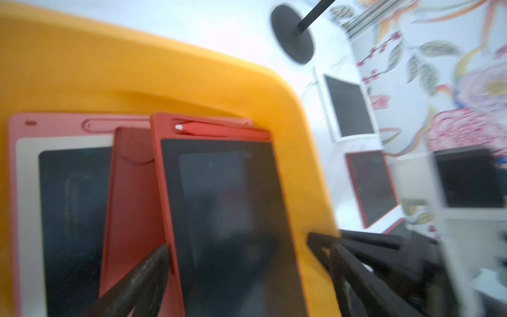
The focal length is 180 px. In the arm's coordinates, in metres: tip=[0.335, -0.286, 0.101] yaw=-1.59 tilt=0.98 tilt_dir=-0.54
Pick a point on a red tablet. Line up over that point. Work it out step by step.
Red tablet: at (235, 272)
Where the gripper would land: (219, 247)
Error right in the image ≈ 0.015 m
Error up in the image ≈ -0.017 m
Image right, in the arm's axes = (cos(yaw), sin(yaw)) = (cos(-1.59), sin(-1.59)) = (-0.019, -1.000)
Image up, in the arm's axes = (-sin(yaw), cos(yaw)) = (1.000, -0.019)
Move = error right × image right + error up × image up = 0.015 × (-0.019, -1.000) + (-0.017) × (1.000, -0.019) = (-0.017, -0.015) m
New position = tip + move = (0.335, -0.286) + (-0.017, -0.015) = (0.318, -0.301) m
Length of the move = √((-0.017)² + (-0.015)²) = 0.023 m
Lined up before the move (within 0.02 m)? 0.023 ≥ 0.02, so no
